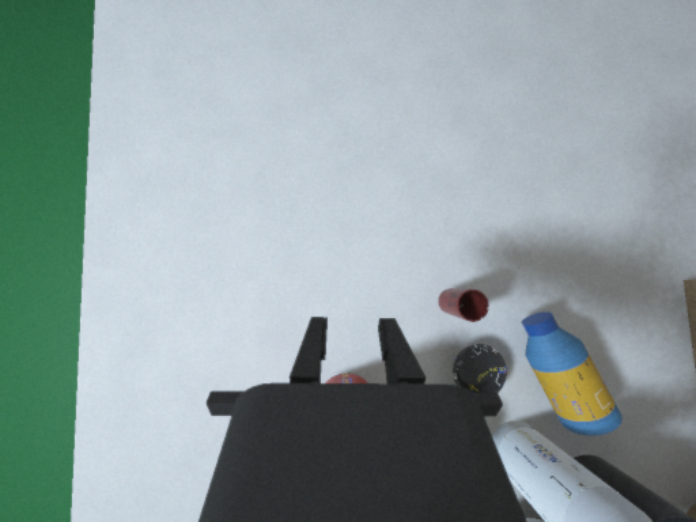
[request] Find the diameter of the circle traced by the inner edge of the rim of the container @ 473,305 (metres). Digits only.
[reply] 0.028
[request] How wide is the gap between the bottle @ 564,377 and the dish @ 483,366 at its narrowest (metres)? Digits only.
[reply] 0.023
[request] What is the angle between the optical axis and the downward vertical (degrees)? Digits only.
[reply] 4
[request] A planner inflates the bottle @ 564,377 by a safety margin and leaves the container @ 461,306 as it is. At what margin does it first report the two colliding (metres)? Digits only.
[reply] 0.056
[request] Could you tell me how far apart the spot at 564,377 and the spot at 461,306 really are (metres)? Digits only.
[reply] 0.112
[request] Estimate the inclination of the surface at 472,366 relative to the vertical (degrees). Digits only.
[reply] 90
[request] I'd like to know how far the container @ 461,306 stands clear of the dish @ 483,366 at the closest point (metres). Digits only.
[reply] 0.033
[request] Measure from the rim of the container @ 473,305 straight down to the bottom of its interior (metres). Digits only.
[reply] 0.050
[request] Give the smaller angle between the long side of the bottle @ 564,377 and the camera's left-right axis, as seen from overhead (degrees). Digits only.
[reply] 63
